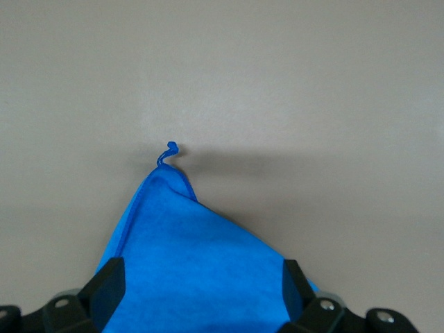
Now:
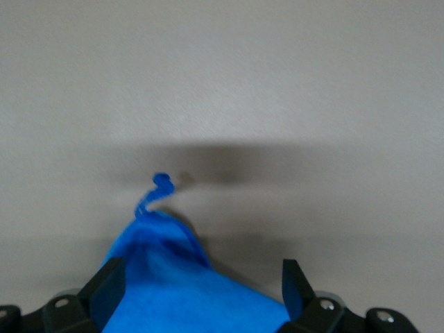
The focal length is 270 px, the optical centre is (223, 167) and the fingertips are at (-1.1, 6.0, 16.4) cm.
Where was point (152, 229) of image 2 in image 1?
[164, 176]
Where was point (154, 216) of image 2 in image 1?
[167, 167]
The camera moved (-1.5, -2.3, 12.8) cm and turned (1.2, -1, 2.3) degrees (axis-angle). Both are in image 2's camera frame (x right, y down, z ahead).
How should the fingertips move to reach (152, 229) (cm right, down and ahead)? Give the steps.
Same point in image 1: (164, 176)
Lens distortion: small
With the camera's turn undone = (164, 176) rotated by (-1.2, 1, -2.3) degrees = (169, 184)
Disparity in y = 184 - 229 = -45 px
Pixels from centre = 184 - 167 = 17 px
Depth = (focal length × move down - pixels from centre × move ahead) / disparity = (270 × (-2.3) - 17 × 12.8) / (-45) = (-621 - 217.6) / (-45) = -838.6 / (-45) = 18.6 cm
Right of the camera = (x - centre x) × depth / focal length = (152 - 223) × 18.6 / 270 = -4.9 cm
Down from the camera = (y - centre y) × depth / focal length = (229 - 167) × 18.6 / 270 = 4.3 cm
From the fingertips = (right, down, depth) - fingertips = (-4.9, 4.3, 18.6) - (-1.1, 6.0, 16.4) = (-3.8, -1.7, 2.2) cm
Would closing now pinch that exact spot? no
